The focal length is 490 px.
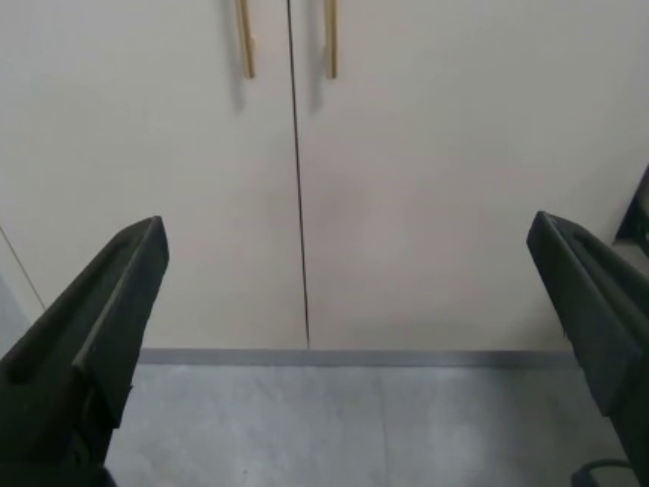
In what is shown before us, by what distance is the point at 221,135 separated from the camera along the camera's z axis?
0.555 metres

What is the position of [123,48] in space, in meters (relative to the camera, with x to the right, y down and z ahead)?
(-0.204, -0.197, 0.493)

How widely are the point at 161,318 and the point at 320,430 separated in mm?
320

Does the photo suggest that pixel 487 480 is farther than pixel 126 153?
Yes

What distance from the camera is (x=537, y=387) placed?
0.866 metres

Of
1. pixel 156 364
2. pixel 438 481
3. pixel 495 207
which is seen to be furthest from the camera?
pixel 156 364

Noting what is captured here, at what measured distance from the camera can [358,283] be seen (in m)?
0.706

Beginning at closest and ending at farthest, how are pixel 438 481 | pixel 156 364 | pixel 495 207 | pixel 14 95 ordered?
1. pixel 14 95
2. pixel 495 207
3. pixel 438 481
4. pixel 156 364

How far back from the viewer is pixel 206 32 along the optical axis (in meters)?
0.482

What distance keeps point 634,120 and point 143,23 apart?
0.527 m

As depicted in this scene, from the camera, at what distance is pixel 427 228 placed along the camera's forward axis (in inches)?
25.20

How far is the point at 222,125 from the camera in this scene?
547 millimetres

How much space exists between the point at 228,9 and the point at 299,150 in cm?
16.5

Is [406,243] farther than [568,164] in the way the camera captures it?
Yes

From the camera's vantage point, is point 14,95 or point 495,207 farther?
point 495,207

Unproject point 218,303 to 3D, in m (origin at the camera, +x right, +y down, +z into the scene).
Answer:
(-0.161, 0.091, 0.732)

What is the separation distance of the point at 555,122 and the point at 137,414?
77.4 cm

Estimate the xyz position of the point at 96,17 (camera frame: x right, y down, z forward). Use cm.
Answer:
(-22.3, -22.1, 47.3)

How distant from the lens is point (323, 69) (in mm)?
507

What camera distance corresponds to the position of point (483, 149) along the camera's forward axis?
1.851 feet

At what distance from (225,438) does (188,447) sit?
0.061m

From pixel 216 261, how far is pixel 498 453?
544 mm

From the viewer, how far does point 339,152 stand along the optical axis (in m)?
0.568
